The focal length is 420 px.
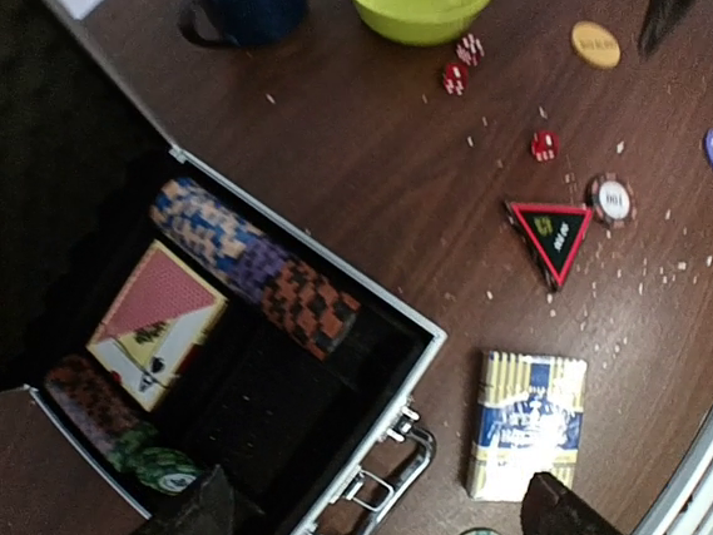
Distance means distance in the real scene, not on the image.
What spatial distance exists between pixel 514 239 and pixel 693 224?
0.163 metres

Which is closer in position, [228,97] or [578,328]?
[578,328]

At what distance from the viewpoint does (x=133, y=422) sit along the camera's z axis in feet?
0.734

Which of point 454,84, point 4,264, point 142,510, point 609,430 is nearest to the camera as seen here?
point 4,264

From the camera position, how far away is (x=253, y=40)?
0.301 metres

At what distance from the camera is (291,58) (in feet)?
1.009

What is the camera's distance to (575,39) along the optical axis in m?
0.296

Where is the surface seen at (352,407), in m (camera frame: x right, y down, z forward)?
(-0.002, 0.079, 0.229)

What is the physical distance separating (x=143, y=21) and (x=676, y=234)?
509mm

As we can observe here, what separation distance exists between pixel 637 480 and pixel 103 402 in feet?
1.189

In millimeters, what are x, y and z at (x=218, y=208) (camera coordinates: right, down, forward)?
(-82, -35, 241)

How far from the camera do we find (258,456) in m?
0.243

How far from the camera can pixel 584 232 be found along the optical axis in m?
0.258

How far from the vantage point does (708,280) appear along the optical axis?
25.0 centimetres

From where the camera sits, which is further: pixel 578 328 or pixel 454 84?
pixel 454 84

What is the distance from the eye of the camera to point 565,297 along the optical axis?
0.256 meters

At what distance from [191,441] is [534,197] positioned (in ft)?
0.925

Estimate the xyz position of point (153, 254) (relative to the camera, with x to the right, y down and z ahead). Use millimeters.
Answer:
(-131, -9, 252)

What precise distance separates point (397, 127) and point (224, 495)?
10.20 inches

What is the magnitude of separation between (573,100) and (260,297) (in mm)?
275

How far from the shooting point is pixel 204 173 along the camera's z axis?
10.01 inches

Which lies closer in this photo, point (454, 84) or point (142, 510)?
point (142, 510)

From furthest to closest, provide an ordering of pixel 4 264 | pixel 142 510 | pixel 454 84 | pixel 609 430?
1. pixel 454 84
2. pixel 609 430
3. pixel 142 510
4. pixel 4 264
